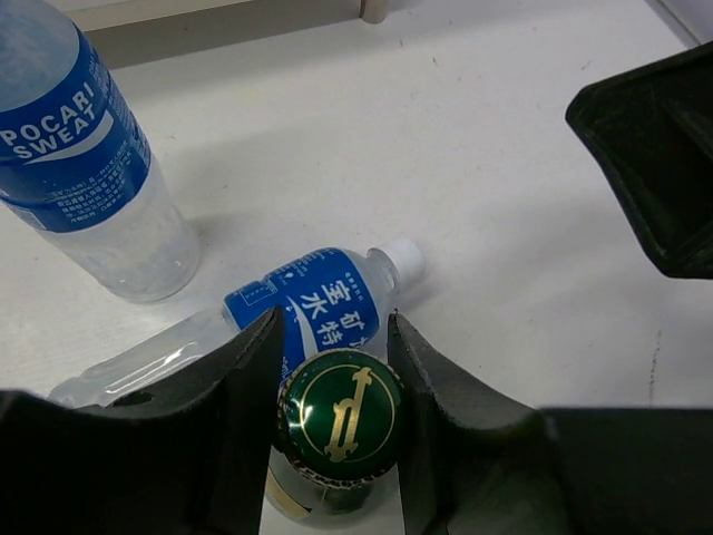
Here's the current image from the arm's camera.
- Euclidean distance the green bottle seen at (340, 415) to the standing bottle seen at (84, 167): 14.2 cm
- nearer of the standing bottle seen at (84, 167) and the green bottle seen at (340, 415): the green bottle
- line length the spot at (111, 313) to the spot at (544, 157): 34.4 cm
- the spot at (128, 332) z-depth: 27.2 cm
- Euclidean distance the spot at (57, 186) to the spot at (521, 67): 39.1 cm
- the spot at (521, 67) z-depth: 40.3 cm
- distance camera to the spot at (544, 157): 35.9 cm
